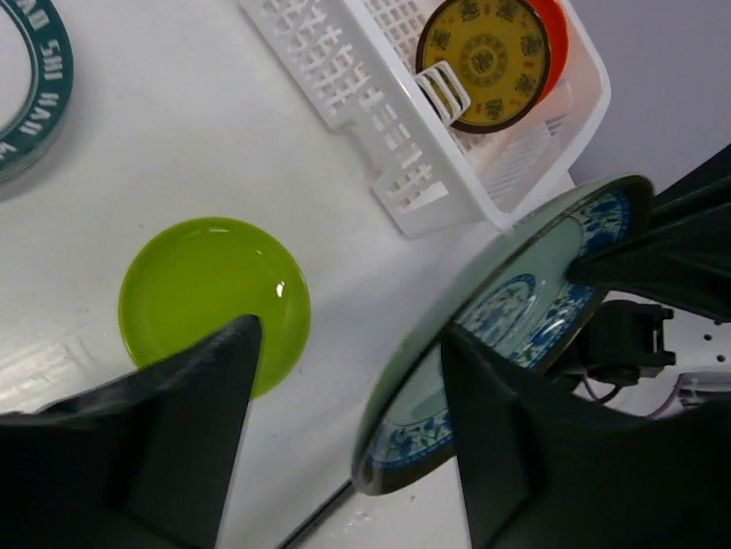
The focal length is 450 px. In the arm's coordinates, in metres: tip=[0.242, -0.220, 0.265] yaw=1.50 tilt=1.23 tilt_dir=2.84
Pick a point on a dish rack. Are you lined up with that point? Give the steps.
Dish rack: at (351, 37)
Where the gripper would land, going straight down: (186, 373)
Error right in the image ≈ 0.062 m
Error up in the image ≈ 0.244 m
Image right, in the arm's axes = (cos(yaw), sin(yaw)) = (cos(1.50), sin(1.50)) = (0.071, 0.997)
Image up, in the arm's axes = (-sin(yaw), cos(yaw)) = (-0.997, 0.071)
Move = error right · image right + error up · image up = 0.062 · (0.071, 0.997) + 0.244 · (-0.997, 0.071) = (-0.239, 0.079) m
Goal = tip + move = (0.242, -0.220) + (-0.239, 0.079) = (0.003, -0.141) m
Length of the move = √((-0.239)² + 0.079²) = 0.252 m
Lined up (within 0.02 m)? 0.252 ≥ 0.02, so no
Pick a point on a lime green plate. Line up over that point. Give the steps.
Lime green plate: at (207, 271)
Where the gripper would land, going straight down: (186, 373)
Error right in the image ≈ 0.004 m
Error up in the image ≈ 0.082 m
Image right, in the arm's axes = (cos(yaw), sin(yaw)) = (cos(1.50), sin(1.50)) = (0.071, 0.997)
Image up, in the arm's axes = (-sin(yaw), cos(yaw)) = (-0.997, 0.071)
Move = error right · image right + error up · image up = 0.004 · (0.071, 0.997) + 0.082 · (-0.997, 0.071) = (-0.081, 0.010) m
Goal = tip + move = (0.242, -0.220) + (-0.081, 0.010) = (0.161, -0.210) m
Length of the move = √((-0.081)² + 0.010²) = 0.082 m
Already lined up (within 0.02 m)? 0.082 ≥ 0.02, so no
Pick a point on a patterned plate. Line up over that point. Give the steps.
Patterned plate: at (521, 305)
Where the gripper would land, going straight down: (186, 373)
Error right in the image ≈ 0.085 m
Error up in the image ≈ 0.018 m
Image right, in the arm's axes = (cos(yaw), sin(yaw)) = (cos(1.50), sin(1.50)) = (0.071, 0.997)
Image up, in the arm's axes = (-sin(yaw), cos(yaw)) = (-0.997, 0.071)
Move = error right · image right + error up · image up = 0.085 · (0.071, 0.997) + 0.018 · (-0.997, 0.071) = (-0.012, 0.086) m
Goal = tip + move = (0.242, -0.220) + (-0.012, 0.086) = (0.230, -0.134) m
Length of the move = √((-0.012)² + 0.086²) = 0.087 m
Already lined up (within 0.02 m)? 0.087 ≥ 0.02, so no
